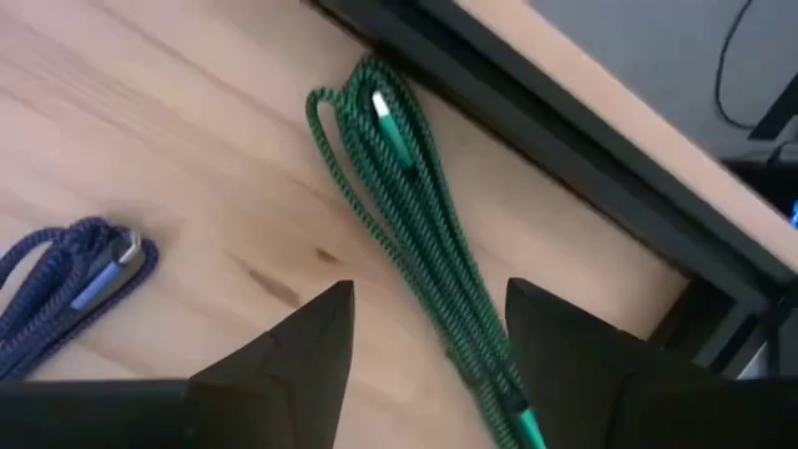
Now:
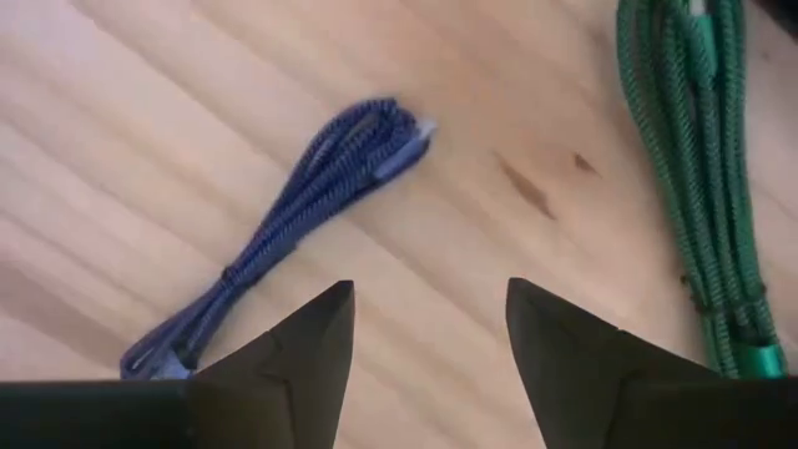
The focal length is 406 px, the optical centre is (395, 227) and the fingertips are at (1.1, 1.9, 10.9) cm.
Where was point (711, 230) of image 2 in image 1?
[451, 307]
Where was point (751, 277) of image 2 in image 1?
[499, 345]
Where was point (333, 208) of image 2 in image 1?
[52, 340]
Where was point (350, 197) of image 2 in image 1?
[71, 327]
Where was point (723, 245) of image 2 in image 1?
[466, 318]
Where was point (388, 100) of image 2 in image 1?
[90, 219]
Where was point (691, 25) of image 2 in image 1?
[365, 125]
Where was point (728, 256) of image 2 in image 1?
[474, 329]
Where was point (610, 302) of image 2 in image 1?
[392, 387]
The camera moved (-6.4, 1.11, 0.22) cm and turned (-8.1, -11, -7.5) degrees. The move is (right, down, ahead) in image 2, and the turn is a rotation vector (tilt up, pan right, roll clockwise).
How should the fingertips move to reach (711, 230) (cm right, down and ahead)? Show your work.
Same point in image 1: (451, 307)
Lens distortion: small
Corrected for the turn = (451, 307) rotated by (8.1, 11, 7.5) degrees = (524, 263)
Parallax in x = 524 - 711 = -187 px
Pixels from centre = 524 - 395 = 129 px
Depth = (focal length × move right - pixels from centre × move ahead) / parallax = (406 × (-6.4) - 129 × 0.22) / (-187) = (-2598.4 - 28.38) / (-187) = -2626.78 / (-187) = 14.0 cm
Right of the camera = (x - centre x) × depth / focal length = (711 - 395) × 14.0 / 406 = 10.9 cm
Down from the camera = (y - centre y) × depth / focal length = (230 - 227) × 14.0 / 406 = 0.1 cm
From the fingertips = (right, down, depth) - fingertips = (10.9, 0.1, 14.0) - (1.1, 1.9, 10.9) = (9.8, -1.8, 3.1) cm
Would the fingertips close on that exact spot? no
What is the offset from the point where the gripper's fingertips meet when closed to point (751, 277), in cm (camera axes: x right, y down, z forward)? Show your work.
Same point in image 1: (499, 345)
Lens distortion: small
Corrected for the turn = (499, 345) rotated by (8.1, 11, 7.5) degrees = (569, 309)
Parallax in x = 569 - 751 = -182 px
Pixels from centre = 569 - 395 = 174 px
Depth = (focal length × move right - pixels from centre × move ahead) / parallax = (406 × (-6.4) - 174 × 0.22) / (-182) = (-2598.4 - 38.28) / (-182) = -2636.68 / (-182) = 14.5 cm
Right of the camera ≈ 12.9 cm
Down from the camera ≈ 1.8 cm
From the fingertips = (right, down, depth) - fingertips = (12.9, 1.8, 14.5) - (1.1, 1.9, 10.9) = (11.8, -0.1, 3.6) cm
Would the fingertips close on that exact spot? no
